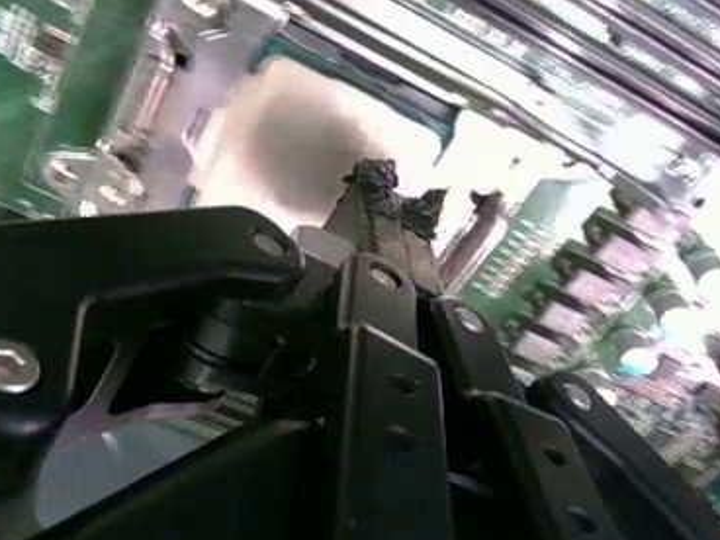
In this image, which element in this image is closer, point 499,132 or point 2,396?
point 2,396

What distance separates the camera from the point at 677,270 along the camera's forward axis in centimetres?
18.4

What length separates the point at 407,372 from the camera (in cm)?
9.5

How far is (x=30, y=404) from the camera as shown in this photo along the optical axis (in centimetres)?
6.8

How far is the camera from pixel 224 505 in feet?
0.24

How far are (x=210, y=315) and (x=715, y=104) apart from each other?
0.11 meters

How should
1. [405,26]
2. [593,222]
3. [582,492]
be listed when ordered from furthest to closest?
[593,222]
[405,26]
[582,492]

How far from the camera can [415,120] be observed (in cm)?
15.4

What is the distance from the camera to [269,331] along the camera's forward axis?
0.11 metres

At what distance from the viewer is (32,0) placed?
0.15 meters

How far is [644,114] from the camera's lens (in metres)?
0.16

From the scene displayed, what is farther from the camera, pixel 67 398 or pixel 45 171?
pixel 45 171

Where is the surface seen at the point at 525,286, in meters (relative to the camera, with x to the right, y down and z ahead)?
(0.039, 0.004, 0.186)

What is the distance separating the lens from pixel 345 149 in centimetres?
15.7

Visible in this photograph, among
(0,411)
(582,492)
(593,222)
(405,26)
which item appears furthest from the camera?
(593,222)

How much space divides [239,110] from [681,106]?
0.288 feet

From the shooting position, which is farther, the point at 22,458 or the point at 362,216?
the point at 362,216

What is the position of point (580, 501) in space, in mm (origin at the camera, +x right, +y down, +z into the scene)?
(24, 26, 87)

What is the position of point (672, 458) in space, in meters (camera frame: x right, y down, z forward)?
(0.087, 0.053, 0.220)

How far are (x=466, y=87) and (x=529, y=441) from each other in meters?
0.08

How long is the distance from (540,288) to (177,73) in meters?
0.10

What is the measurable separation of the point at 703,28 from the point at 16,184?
145 mm
